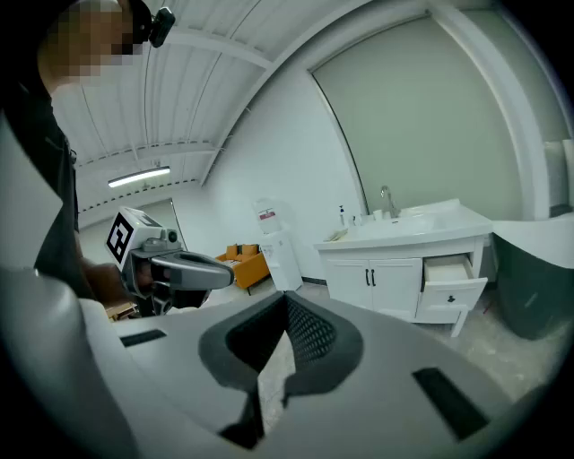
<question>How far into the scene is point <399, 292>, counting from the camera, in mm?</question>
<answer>It's about 634 millimetres away.</answer>
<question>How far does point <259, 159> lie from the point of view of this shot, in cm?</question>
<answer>It's about 183.0 centimetres away.</answer>
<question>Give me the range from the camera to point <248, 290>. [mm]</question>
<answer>1995 millimetres.</answer>
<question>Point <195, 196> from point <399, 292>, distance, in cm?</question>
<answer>Estimated: 486.0 centimetres.</answer>
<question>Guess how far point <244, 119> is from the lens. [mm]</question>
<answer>Point <244, 119> sits about 1808 millimetres away.</answer>
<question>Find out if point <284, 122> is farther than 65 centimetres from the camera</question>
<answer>Yep</answer>
